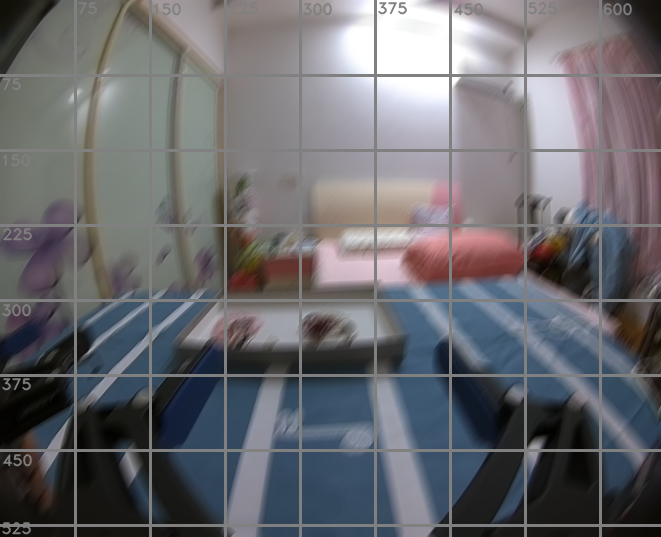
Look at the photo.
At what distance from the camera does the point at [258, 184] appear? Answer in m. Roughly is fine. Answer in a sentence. The point at [258, 184] lies at roughly 2.3 metres from the camera.
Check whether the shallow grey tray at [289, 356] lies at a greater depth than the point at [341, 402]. Yes
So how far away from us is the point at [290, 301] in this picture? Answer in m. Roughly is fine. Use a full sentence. The distance between the camera and the point at [290, 301] comes out to 0.5 metres.
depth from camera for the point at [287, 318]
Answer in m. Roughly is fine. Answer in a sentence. The range from the camera to the point at [287, 318] is 0.5 metres.
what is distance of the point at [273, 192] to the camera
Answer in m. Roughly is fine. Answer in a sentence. The distance between the lens and the point at [273, 192] is 2.3 metres.
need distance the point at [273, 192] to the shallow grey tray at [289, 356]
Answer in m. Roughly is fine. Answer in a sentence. From the point at [273, 192] to the shallow grey tray at [289, 356] it is 2.2 metres.
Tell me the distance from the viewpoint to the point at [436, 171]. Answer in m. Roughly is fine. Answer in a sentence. The estimated depth of the point at [436, 171] from the camera is 2.3 metres.
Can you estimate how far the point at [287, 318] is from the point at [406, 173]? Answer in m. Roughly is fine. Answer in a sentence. The actual distance between the point at [406, 173] and the point at [287, 318] is close to 2.3 metres.
